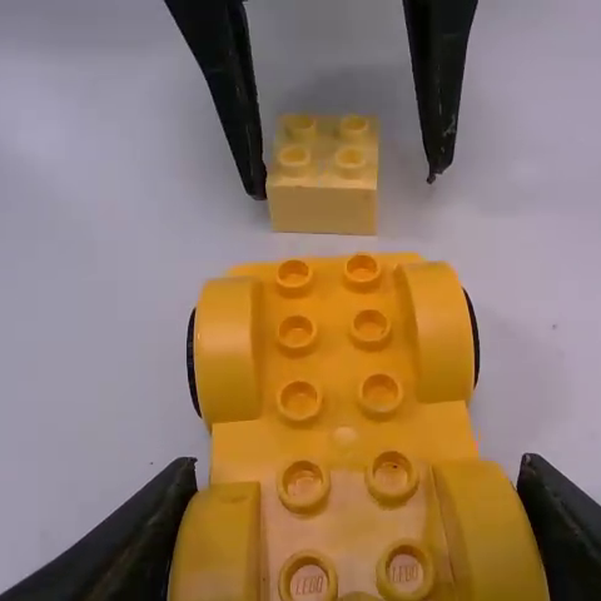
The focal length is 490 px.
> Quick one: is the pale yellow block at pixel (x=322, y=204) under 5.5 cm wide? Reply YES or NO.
YES
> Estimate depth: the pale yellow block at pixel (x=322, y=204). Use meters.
0.146
